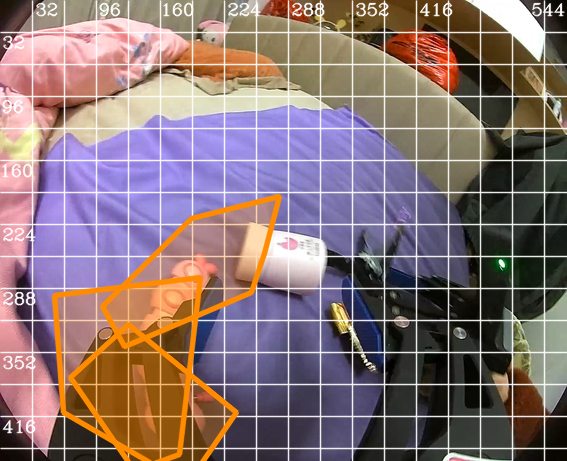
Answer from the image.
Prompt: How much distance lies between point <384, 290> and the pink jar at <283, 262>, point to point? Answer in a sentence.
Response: From point <384, 290> to the pink jar at <283, 262> it is 9.6 cm.

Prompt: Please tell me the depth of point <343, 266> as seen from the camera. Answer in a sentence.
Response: Point <343, 266> has a depth from the camera of 20.8 cm.

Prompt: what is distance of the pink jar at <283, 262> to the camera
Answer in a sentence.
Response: From the viewpoint of this photo, the pink jar at <283, 262> is 16.4 cm away.

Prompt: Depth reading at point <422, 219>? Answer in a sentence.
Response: Point <422, 219> sits 37.7 cm from the camera.

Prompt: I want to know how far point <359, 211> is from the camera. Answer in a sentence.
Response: Point <359, 211> has a depth from the camera of 30.4 cm.

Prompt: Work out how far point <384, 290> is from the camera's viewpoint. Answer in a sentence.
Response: Measured from the camera, point <384, 290> is 17.2 cm away.

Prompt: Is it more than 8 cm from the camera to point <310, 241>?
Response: Yes

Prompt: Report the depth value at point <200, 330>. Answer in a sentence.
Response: In camera coordinates, point <200, 330> has a depth of 7.8 cm.

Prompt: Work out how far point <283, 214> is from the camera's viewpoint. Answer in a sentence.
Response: The photo places point <283, 214> at a depth of 24.1 cm.

